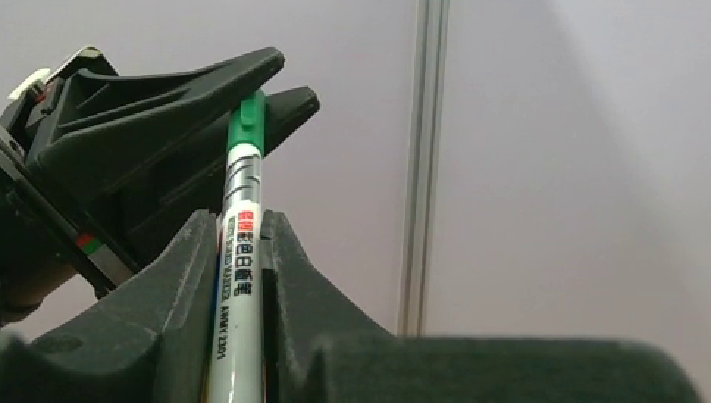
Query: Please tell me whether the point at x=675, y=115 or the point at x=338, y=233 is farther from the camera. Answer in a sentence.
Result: I think the point at x=338, y=233.
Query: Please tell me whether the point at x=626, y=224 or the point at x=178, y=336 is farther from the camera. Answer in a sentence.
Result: I think the point at x=626, y=224.
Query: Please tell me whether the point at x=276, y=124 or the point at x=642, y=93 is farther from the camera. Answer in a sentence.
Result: I think the point at x=642, y=93.
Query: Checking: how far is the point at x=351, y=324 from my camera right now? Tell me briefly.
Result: Approximately 8.6 cm.
